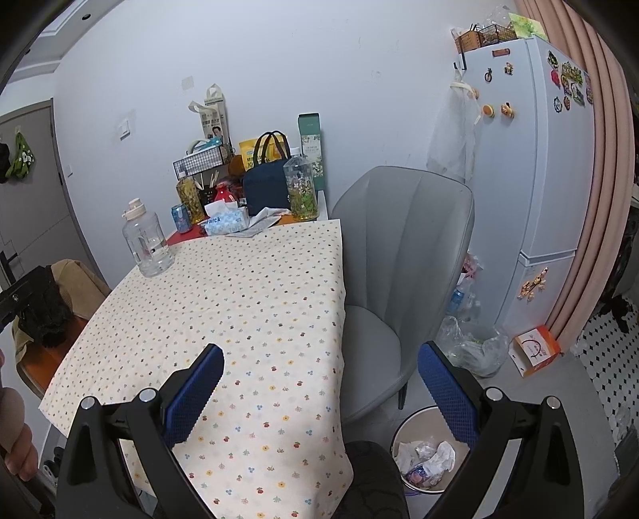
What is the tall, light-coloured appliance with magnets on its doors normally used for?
Keeping food cold
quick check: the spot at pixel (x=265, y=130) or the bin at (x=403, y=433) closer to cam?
the bin at (x=403, y=433)
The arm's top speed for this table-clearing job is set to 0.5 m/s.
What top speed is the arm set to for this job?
0.5 m/s
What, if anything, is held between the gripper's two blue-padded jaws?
Nothing
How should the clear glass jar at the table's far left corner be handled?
Gently, keeping it upright
